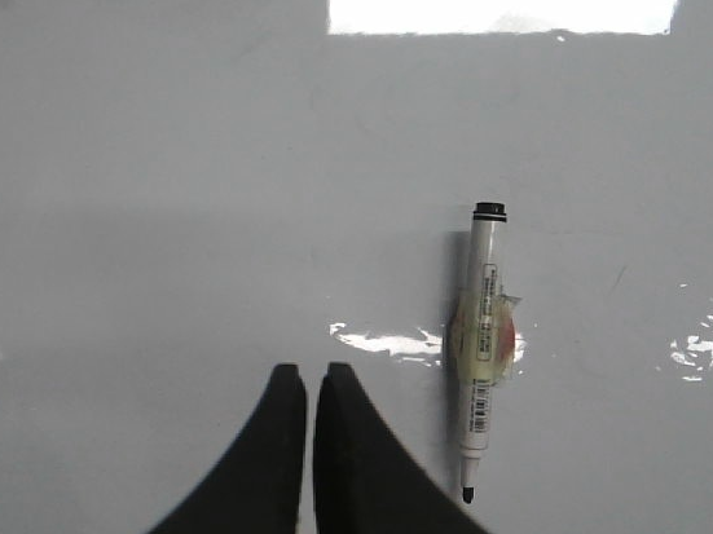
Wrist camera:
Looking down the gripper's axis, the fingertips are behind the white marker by sixteen centimetres.
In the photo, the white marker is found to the right of the gripper.
